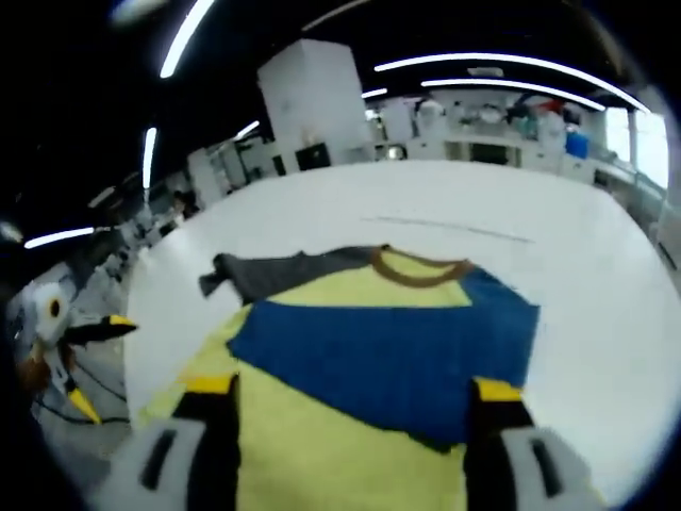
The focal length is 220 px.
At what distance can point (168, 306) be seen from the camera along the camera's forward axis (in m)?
0.36

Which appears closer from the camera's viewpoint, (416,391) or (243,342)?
(416,391)

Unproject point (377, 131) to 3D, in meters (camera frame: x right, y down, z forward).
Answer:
(0.316, -1.678, 2.181)

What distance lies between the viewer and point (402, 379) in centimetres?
16.3

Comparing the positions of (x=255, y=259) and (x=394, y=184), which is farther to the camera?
(x=394, y=184)

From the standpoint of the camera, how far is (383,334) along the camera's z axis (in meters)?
0.21

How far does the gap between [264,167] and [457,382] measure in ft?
20.17

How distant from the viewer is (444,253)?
0.29 metres

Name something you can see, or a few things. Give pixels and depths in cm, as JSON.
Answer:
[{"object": "blue sleeve", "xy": [389, 346], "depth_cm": 19.2}]

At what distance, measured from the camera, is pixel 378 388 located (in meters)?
0.16

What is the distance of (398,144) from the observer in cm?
207.7

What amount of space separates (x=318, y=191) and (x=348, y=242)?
46.0 cm

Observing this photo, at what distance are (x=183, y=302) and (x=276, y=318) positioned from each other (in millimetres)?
264

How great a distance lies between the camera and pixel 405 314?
0.22 m

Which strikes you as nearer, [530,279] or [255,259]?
[530,279]

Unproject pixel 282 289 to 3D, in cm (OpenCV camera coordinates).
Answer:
(-9.6, 1.8, 30.8)

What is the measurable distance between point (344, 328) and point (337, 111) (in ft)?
9.89

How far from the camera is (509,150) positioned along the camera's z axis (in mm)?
1982
